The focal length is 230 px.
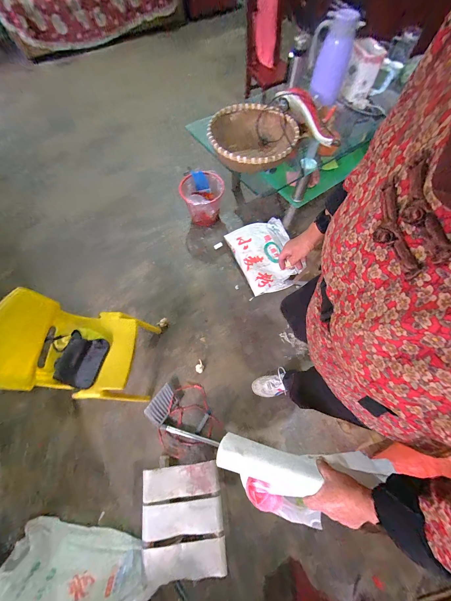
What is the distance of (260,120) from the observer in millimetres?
1021

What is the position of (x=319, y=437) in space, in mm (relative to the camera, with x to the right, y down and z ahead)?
(393, 575, 978)

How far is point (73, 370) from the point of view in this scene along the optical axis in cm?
83.2

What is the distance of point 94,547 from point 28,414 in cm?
62.2

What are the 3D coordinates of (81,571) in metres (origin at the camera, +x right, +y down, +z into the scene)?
(-0.474, 0.895, 0.767)

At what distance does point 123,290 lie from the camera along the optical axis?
1.324m

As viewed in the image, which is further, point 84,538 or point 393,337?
point 84,538

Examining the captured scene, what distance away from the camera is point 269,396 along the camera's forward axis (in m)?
1.039

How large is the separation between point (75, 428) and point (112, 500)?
1.089 feet

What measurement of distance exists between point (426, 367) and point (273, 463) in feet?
1.355

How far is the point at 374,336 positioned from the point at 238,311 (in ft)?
3.404

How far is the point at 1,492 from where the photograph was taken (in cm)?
91.7

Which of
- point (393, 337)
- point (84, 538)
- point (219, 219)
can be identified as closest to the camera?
point (393, 337)

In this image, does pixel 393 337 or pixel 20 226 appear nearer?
pixel 393 337

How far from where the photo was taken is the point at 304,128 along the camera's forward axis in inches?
43.63

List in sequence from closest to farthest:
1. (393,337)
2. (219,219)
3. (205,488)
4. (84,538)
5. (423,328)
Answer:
1. (423,328)
2. (393,337)
3. (205,488)
4. (84,538)
5. (219,219)

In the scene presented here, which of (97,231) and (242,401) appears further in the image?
(97,231)

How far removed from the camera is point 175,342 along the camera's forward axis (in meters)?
1.176

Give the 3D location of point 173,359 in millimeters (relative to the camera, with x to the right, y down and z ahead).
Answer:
(-256, 290, 1144)

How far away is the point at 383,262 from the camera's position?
7.77 inches

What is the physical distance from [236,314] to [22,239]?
1642 mm

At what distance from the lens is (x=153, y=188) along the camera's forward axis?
1656mm

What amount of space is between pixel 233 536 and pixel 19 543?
72.6cm
